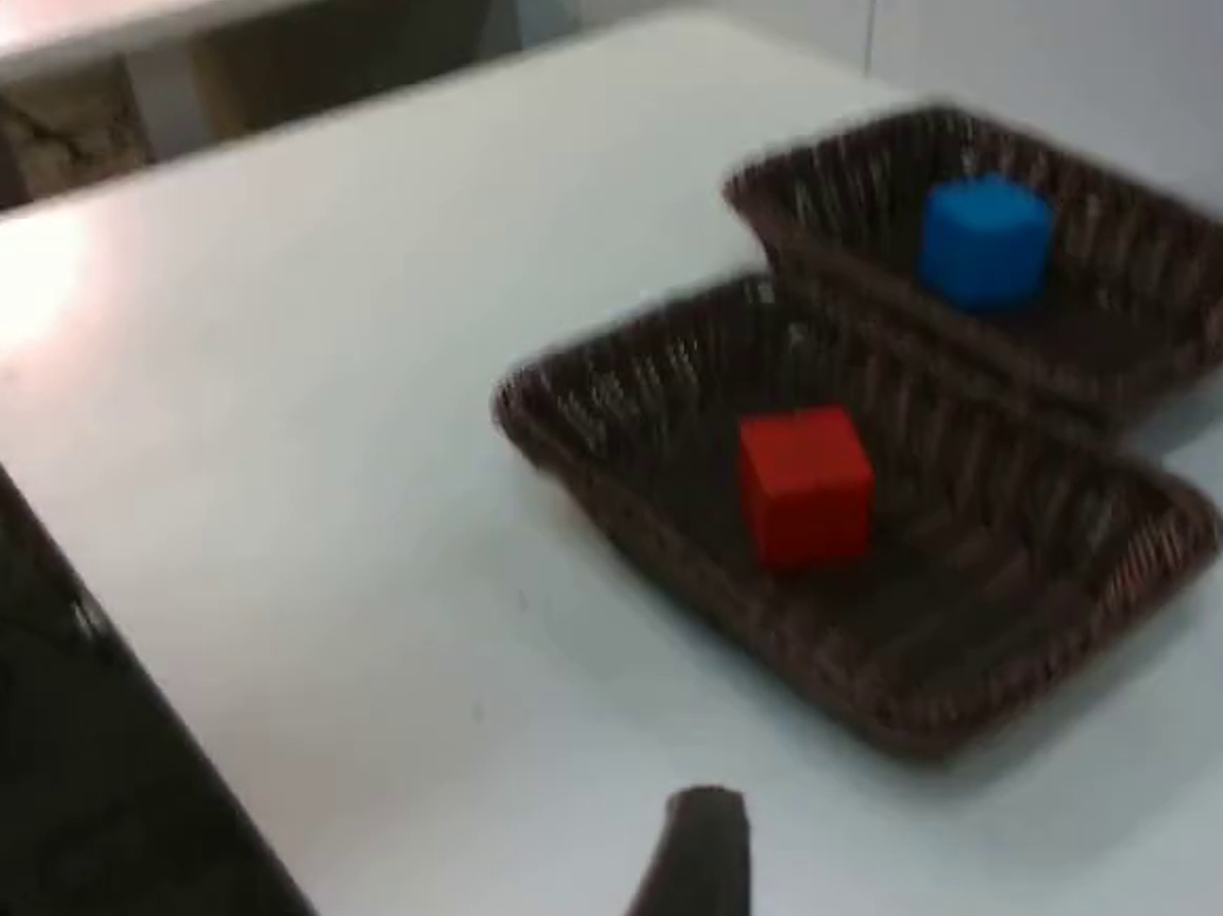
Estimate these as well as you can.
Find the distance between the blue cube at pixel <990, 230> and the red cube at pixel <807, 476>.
22.8 cm.
